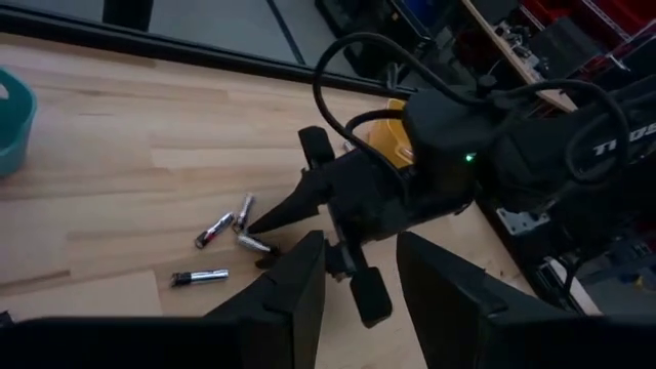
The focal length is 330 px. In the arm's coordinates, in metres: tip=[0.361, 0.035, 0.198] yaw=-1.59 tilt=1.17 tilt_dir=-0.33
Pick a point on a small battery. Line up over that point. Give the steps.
Small battery: pixel (182, 278)
Going straight down, the gripper lands at: (180, 367)
Error right in the picture ~ -0.018 m
Error up in the picture ~ 0.060 m
Picture right, in the arm's axes = (cos(yaw), sin(yaw)) = (cos(-1.59), sin(-1.59)) = (-0.019, -1.000)
Picture up, in the arm's axes = (-sin(yaw), cos(yaw)) = (1.000, -0.019)
Move = error right * picture right + error up * picture up = -0.018 * (-0.019, -1.000) + 0.060 * (1.000, -0.019) = (0.060, 0.017) m
New position = tip + move = (0.361, 0.035) + (0.060, 0.017) = (0.421, 0.052) m
Distance to move = sqrt(0.060**2 + 0.017**2) = 0.062 m
Already lined up (within 0.02 m)? 0.062 >= 0.02, so no
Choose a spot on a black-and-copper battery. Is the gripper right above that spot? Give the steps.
Black-and-copper battery: pixel (221, 224)
Going straight down, the gripper lands at: (180, 367)
Error right in the picture ~ 0.001 m
Error up in the picture ~ 0.117 m
Picture right, in the arm's axes = (cos(yaw), sin(yaw)) = (cos(-1.59), sin(-1.59)) = (-0.019, -1.000)
Picture up, in the arm's axes = (-sin(yaw), cos(yaw)) = (1.000, -0.019)
Move = error right * picture right + error up * picture up = 0.001 * (-0.019, -1.000) + 0.117 * (1.000, -0.019) = (0.117, -0.003) m
New position = tip + move = (0.361, 0.035) + (0.117, -0.003) = (0.478, 0.032) m
Distance to move = sqrt(0.117**2 + (-0.003)**2) = 0.117 m
Lined up (within 0.02 m)? 0.117 >= 0.02, so no
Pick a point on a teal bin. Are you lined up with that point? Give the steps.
Teal bin: pixel (18, 106)
Going straight down, the gripper lands at: (180, 367)
Error right in the picture ~ -0.162 m
Error up in the picture ~ 0.136 m
Picture right, in the arm's axes = (cos(yaw), sin(yaw)) = (cos(-1.59), sin(-1.59)) = (-0.019, -1.000)
Picture up, in the arm's axes = (-sin(yaw), cos(yaw)) = (1.000, -0.019)
Move = error right * picture right + error up * picture up = -0.162 * (-0.019, -1.000) + 0.136 * (1.000, -0.019) = (0.139, 0.159) m
New position = tip + move = (0.361, 0.035) + (0.139, 0.159) = (0.500, 0.194) m
Distance to move = sqrt(0.139**2 + 0.159**2) = 0.211 m
Lined up (within 0.02 m)? 0.211 >= 0.02, so no
